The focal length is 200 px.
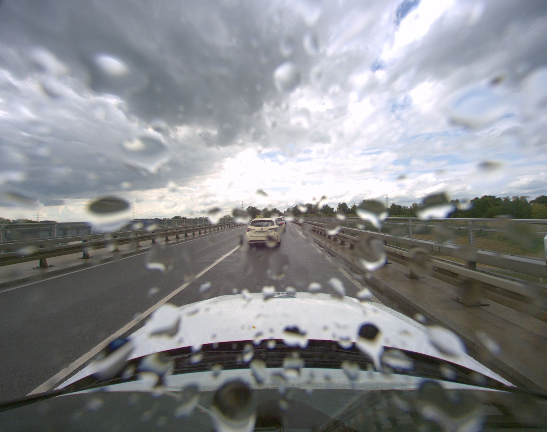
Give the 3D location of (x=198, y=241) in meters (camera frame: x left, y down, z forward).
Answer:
(5.01, 1.64, 12.93)

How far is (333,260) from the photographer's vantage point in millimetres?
6827

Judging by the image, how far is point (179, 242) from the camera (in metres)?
12.0

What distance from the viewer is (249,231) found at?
32.0 ft

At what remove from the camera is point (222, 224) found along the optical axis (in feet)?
79.3

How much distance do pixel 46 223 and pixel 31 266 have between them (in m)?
3.97

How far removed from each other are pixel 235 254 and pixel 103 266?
4184mm

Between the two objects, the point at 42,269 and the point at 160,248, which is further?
the point at 160,248

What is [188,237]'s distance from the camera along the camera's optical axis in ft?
48.4

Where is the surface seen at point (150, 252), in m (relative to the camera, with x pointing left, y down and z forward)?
(5.51, 1.62, 8.86)

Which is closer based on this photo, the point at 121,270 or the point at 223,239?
the point at 121,270

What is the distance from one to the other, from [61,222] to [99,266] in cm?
573

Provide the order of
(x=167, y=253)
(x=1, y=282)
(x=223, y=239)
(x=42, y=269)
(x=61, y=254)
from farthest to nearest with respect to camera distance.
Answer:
(x=223, y=239), (x=167, y=253), (x=61, y=254), (x=42, y=269), (x=1, y=282)

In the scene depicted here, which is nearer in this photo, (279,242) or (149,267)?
(149,267)

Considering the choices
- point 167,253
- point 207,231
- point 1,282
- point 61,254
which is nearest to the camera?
point 1,282

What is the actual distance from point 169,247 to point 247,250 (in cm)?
446

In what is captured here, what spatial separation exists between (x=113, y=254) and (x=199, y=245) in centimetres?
356

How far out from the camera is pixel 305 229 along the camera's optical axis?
21080mm

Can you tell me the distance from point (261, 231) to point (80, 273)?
627cm

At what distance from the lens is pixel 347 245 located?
914cm

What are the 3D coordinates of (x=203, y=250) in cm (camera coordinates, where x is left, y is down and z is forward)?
(331, 160, 917)

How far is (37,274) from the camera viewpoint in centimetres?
552

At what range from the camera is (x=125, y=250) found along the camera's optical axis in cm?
919
